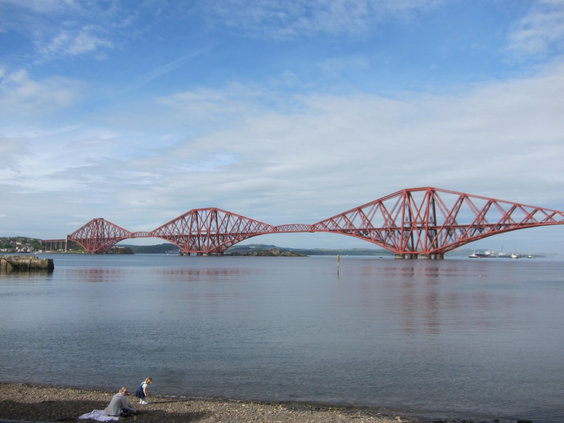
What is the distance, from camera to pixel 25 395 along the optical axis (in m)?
10.3

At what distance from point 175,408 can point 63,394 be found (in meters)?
2.60

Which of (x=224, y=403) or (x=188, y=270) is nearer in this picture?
(x=224, y=403)

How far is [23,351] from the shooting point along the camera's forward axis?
14.7 m

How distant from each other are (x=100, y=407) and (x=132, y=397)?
0.88 m

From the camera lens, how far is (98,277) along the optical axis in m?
52.1

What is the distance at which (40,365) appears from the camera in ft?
42.7

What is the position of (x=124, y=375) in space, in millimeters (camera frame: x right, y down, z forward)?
(-3924, 4089, 12258)

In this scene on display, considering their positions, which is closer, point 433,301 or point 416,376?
point 416,376

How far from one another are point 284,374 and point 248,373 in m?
0.93

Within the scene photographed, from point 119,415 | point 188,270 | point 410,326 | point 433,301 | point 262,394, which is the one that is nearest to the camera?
point 119,415

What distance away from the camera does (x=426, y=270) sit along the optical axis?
234 feet

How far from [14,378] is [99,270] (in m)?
57.8

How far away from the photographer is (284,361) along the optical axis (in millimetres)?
13789

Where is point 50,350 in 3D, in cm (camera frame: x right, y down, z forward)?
(-698, 420, 1484)

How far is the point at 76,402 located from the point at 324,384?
5.45 m

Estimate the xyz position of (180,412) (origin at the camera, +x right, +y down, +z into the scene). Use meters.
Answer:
(-1.97, 3.92, 9.59)

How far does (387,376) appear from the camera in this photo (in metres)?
12.4

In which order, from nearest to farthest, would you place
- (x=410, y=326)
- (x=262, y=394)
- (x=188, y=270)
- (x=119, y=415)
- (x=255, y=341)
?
(x=119, y=415) < (x=262, y=394) < (x=255, y=341) < (x=410, y=326) < (x=188, y=270)

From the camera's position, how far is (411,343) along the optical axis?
16281 millimetres

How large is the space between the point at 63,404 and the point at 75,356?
449 cm

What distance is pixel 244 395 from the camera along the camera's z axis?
35.5 feet
